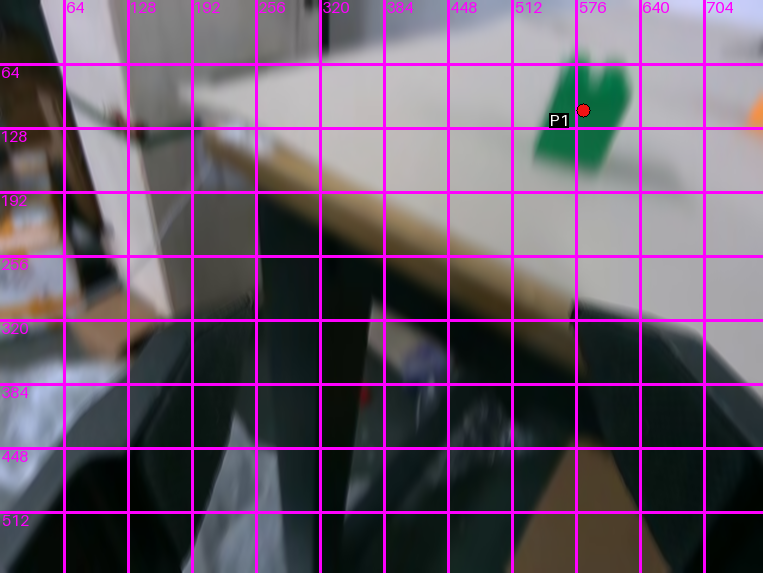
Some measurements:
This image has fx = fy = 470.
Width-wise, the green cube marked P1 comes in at 3.3 centimeters.
